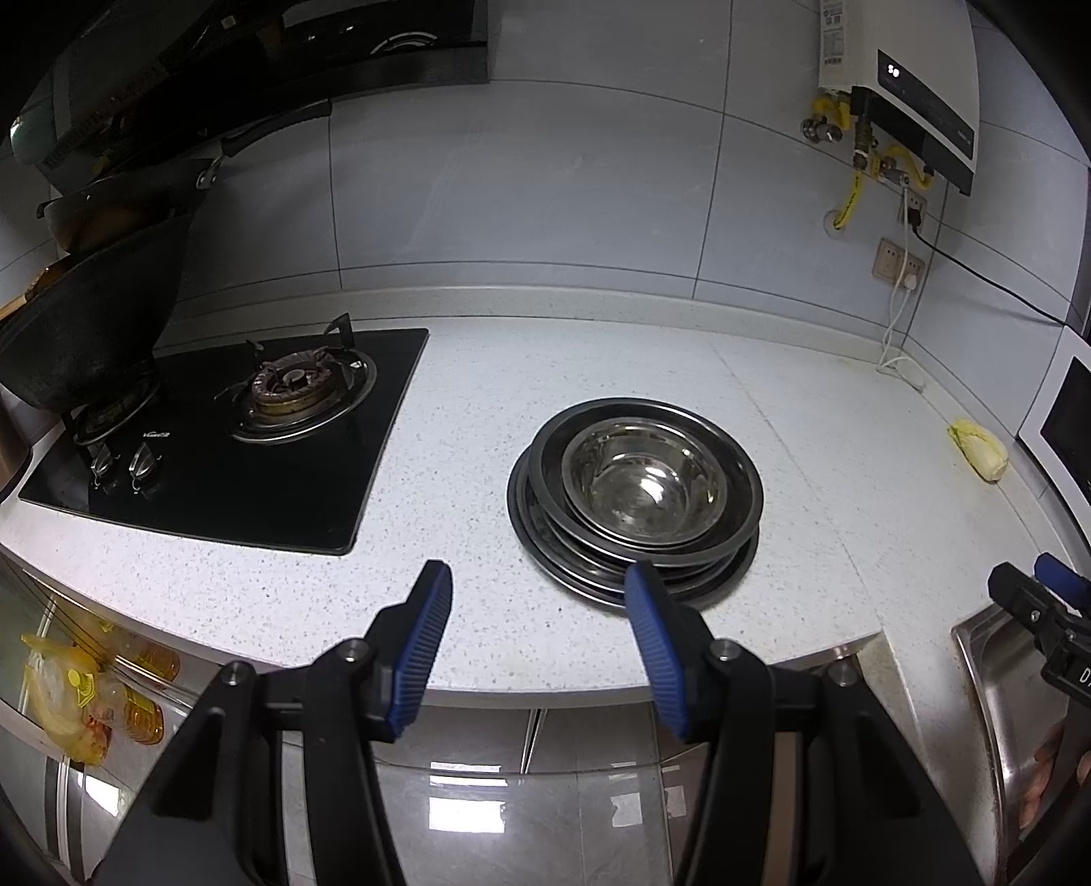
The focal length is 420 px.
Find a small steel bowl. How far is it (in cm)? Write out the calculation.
Location: (641, 481)
Edge pixels: (561, 464), (725, 500)
Size in pixels = √((725 - 561)² + (500 - 464)²) = 168 px
Physical size ≈ 12.7 cm
Distance from the camera = focal length · physical size / size in pixels = 420 · 12.7 / 168 = 31.8 cm
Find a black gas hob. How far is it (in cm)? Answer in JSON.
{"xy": [191, 469], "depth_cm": 33.1}
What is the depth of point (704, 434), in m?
0.342
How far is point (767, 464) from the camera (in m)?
0.395
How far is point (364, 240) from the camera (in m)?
0.541
